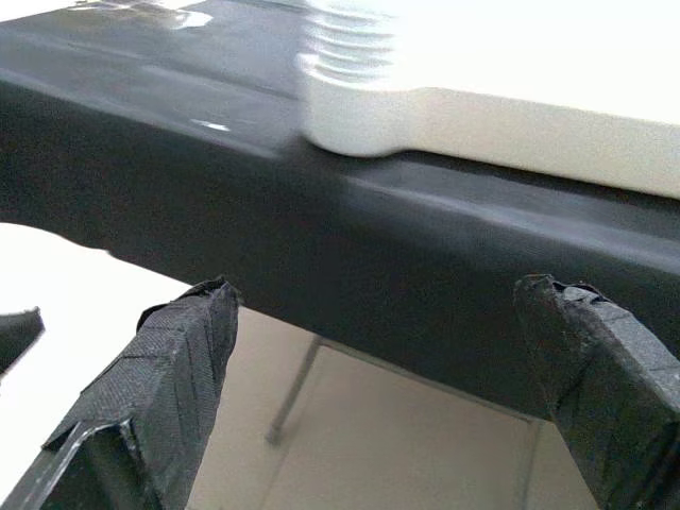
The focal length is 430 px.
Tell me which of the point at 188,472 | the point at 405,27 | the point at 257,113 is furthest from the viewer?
the point at 257,113

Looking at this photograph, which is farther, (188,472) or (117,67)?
(117,67)

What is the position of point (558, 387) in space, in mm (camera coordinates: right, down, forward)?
(43, 27, 85)

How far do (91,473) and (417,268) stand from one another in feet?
0.535

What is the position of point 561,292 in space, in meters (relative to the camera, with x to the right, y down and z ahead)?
(0.045, 0.009, 0.088)

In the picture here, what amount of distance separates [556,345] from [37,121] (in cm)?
30.2

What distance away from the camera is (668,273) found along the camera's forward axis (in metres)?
0.177

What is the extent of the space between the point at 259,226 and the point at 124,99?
0.123m

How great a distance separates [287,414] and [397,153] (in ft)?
2.421

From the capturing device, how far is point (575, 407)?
8.0 centimetres

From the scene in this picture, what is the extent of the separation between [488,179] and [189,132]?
0.161m

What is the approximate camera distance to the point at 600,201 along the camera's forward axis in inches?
8.38

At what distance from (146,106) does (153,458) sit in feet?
0.794

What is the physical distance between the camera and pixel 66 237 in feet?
0.982

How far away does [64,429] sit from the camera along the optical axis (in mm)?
58

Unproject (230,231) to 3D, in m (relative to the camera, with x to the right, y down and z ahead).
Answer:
(-0.061, -0.011, 0.240)

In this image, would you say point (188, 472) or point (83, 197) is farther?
point (83, 197)

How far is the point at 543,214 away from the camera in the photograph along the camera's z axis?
201mm

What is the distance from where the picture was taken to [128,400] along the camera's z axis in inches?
2.42

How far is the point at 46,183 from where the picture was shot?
0.281 m

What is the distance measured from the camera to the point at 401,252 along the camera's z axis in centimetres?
20.3

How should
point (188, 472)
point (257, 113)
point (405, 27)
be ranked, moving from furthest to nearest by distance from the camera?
point (257, 113), point (405, 27), point (188, 472)
